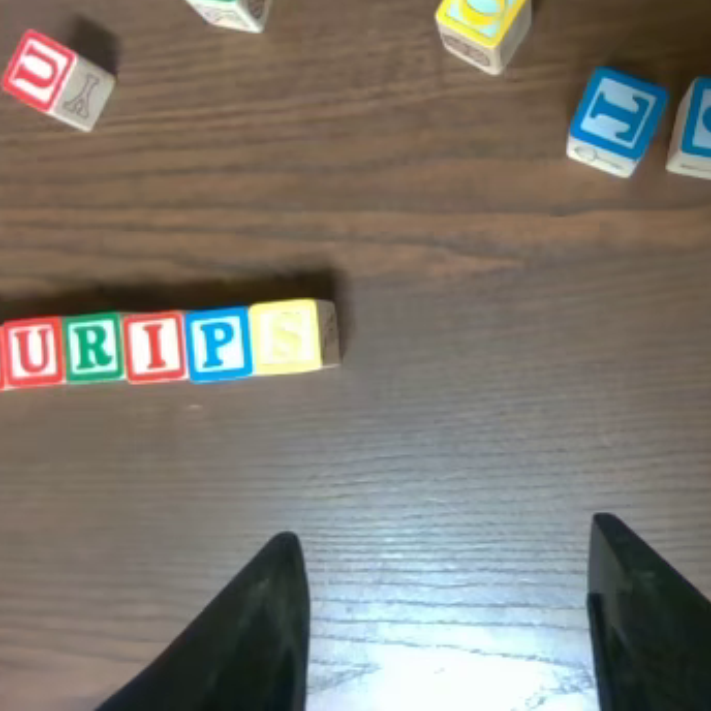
Q1. State whether the yellow-faced cube at <294, 325> appears left or right of the gripper.
A1. I'm going with left.

Q2. Suppose you drive the end effector forward by 47 centimeters. Would you still come up short of the yellow-faced cube at <294, 325>?
A2. Nope.

